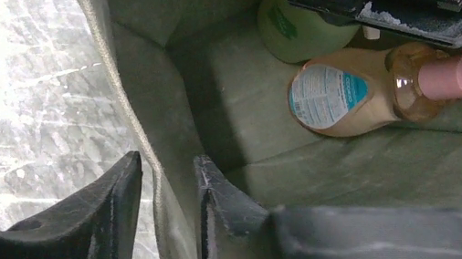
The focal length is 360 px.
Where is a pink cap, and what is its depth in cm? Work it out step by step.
Location: (441, 77)
Edges: (442, 59), (442, 99)
Size in the image = 99 - 59 = 40 px
True size ≈ 2.9 cm
Depth = focal length * true size / size in the image = 360 * 2.9 / 40 = 26.1 cm
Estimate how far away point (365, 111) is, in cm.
31.5
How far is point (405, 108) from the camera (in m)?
0.28
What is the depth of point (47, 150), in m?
0.36
